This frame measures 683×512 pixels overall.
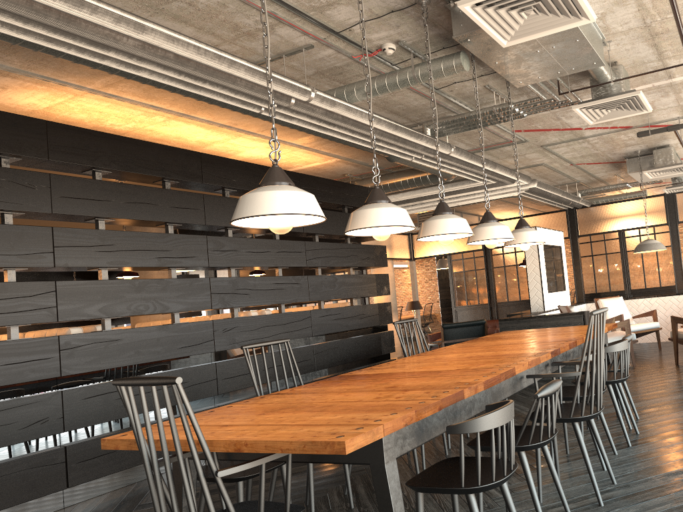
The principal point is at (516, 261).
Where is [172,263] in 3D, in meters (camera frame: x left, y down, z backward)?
(2.94, 0.01, -4.73)

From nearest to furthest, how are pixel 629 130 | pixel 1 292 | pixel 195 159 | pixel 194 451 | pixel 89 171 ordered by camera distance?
pixel 194 451 → pixel 1 292 → pixel 89 171 → pixel 195 159 → pixel 629 130

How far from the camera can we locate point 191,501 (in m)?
1.74

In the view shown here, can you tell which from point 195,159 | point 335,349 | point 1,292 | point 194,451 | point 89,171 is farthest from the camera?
point 335,349

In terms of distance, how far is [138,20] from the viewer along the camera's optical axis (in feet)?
9.37

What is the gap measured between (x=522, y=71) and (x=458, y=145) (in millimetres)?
2889

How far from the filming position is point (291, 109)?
4288mm

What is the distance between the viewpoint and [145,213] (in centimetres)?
456

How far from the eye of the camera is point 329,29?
3795mm

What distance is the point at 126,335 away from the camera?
432cm

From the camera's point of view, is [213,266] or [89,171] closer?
[89,171]

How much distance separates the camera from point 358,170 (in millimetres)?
7848

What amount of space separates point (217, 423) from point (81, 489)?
2.85m

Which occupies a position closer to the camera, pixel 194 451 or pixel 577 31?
pixel 194 451

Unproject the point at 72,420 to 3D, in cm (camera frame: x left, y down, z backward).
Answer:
(314, 112, -392)

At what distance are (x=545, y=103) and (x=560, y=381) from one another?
10.4 feet

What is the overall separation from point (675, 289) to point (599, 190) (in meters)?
2.85

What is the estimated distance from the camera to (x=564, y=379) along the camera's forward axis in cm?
697

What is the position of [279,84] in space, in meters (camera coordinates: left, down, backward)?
(1.60, -1.19, -3.73)

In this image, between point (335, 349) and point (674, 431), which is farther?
point (335, 349)

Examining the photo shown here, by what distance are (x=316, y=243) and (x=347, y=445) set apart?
5082mm

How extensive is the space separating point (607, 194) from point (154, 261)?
30.8ft

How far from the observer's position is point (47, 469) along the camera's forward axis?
375 centimetres
